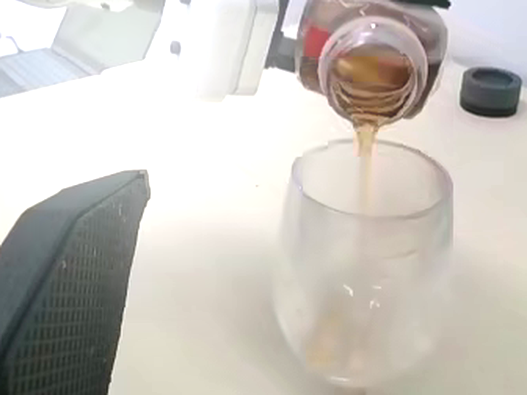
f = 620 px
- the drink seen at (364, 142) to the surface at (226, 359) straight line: 18cm
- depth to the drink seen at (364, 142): 25cm
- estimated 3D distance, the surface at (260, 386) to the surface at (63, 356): 29cm
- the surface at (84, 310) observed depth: 8cm
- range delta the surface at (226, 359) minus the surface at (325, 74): 14cm
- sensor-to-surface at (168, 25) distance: 23cm
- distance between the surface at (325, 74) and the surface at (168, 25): 6cm
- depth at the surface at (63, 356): 7cm
